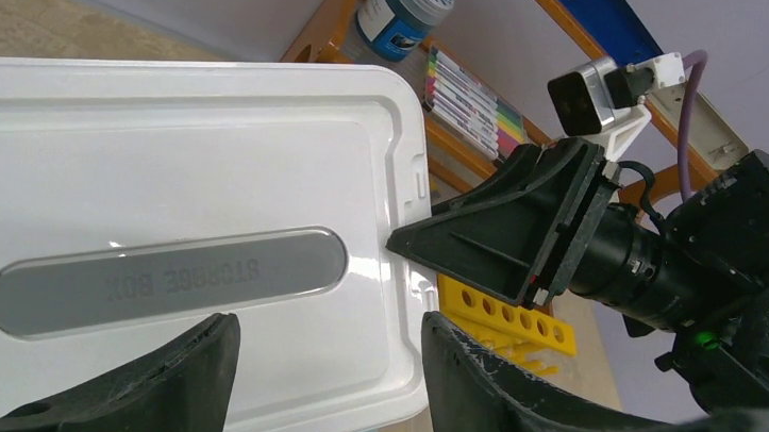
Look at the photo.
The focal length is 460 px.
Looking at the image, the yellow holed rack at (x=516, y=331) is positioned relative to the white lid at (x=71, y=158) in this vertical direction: down.
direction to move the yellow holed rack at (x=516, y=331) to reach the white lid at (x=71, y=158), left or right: left
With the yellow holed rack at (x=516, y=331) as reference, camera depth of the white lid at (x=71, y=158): closer.
